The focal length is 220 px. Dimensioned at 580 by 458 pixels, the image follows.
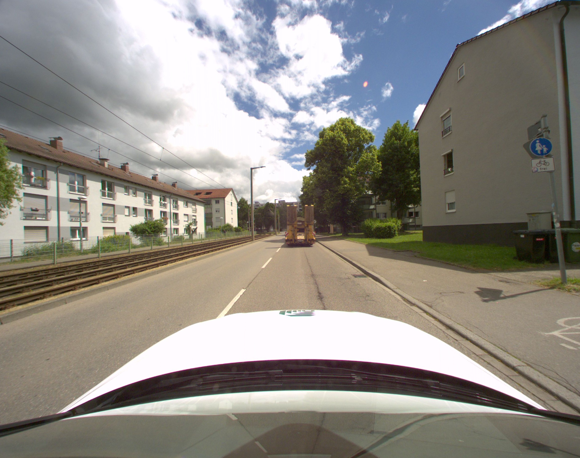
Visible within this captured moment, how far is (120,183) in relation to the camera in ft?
91.1

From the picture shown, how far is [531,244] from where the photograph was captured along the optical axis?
6.75 meters

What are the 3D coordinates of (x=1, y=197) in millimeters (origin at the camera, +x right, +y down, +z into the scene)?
(-16348, -1676, 12131)

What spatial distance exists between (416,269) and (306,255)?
20.2 ft

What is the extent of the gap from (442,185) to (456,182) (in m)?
1.34

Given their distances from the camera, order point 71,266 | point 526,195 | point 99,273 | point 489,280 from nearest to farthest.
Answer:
point 489,280, point 99,273, point 526,195, point 71,266

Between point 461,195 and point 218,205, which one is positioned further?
point 218,205

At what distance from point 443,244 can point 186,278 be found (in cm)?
1452

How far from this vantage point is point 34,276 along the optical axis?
8.03 meters

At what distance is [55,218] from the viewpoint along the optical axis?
797 inches

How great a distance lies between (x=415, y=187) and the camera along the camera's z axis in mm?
28571

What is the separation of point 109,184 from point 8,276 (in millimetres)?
23813

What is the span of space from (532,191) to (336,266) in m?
9.14

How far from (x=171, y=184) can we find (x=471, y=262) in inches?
2069

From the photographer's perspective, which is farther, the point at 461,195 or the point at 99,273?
the point at 461,195

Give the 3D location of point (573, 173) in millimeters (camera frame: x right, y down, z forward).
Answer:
(10658, -2036, 8273)

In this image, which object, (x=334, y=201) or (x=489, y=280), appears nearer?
(x=489, y=280)

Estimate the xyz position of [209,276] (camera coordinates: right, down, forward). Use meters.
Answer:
(-2.83, 1.60, 7.23)

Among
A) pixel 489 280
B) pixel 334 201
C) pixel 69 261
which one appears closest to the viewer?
pixel 489 280

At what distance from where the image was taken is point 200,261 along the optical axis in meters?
10.4

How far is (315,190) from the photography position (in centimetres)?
3079

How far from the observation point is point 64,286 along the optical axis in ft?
20.5

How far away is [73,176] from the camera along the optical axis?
22.2 m
